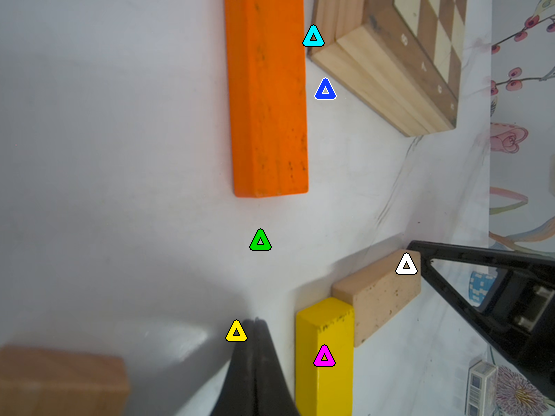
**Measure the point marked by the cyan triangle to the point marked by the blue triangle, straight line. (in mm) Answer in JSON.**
{"result_mm": 23}

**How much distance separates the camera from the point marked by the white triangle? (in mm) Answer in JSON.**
{"result_mm": 164}

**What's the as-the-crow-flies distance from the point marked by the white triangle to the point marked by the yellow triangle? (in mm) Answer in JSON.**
{"result_mm": 123}

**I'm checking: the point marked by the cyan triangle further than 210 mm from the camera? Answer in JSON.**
{"result": false}

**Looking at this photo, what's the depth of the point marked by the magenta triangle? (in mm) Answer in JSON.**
{"result_mm": 108}

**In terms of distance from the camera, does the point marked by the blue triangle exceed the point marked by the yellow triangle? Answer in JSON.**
{"result": true}

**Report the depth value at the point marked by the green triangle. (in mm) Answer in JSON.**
{"result_mm": 99}

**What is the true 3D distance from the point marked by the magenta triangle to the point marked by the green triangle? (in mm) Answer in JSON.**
{"result_mm": 57}

